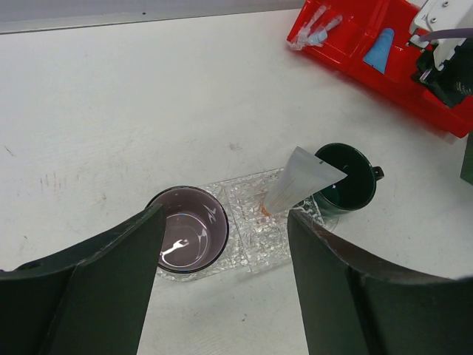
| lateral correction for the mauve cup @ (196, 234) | left |
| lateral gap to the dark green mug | right by 16.1 cm |
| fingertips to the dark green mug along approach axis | 16.0 cm |
